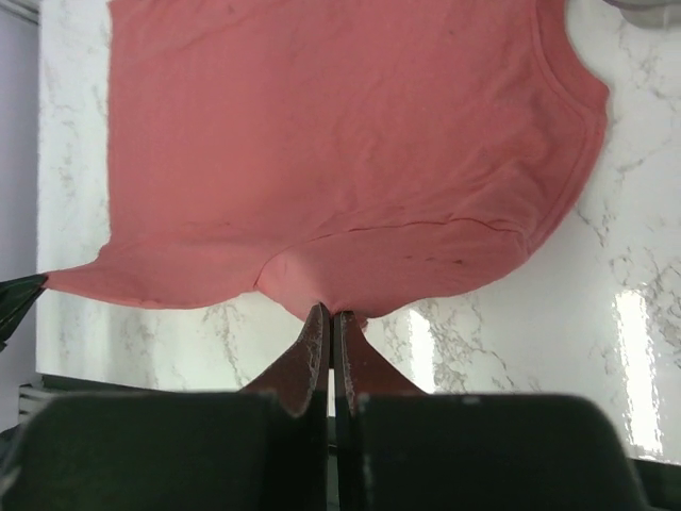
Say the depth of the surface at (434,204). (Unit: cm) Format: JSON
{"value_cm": 35.8}
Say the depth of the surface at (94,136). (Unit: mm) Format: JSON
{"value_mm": 671}
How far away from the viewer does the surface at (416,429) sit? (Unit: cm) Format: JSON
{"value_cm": 3.2}
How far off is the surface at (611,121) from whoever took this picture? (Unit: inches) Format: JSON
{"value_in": 11.8}
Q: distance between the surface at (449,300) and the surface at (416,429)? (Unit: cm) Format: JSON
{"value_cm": 33.7}
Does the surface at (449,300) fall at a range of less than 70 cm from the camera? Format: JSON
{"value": true}
